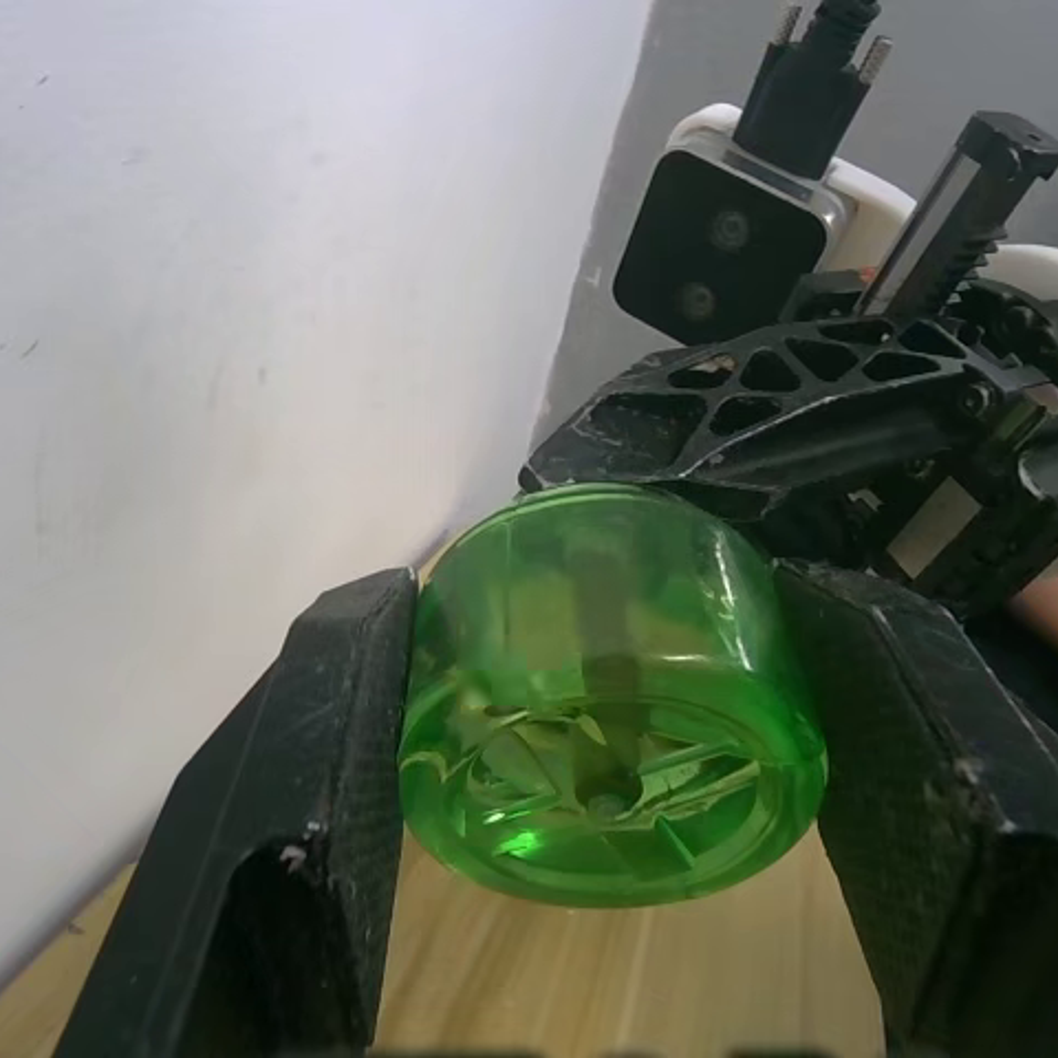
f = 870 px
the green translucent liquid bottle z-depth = 0.08 metres.
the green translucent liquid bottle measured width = 0.04 metres.
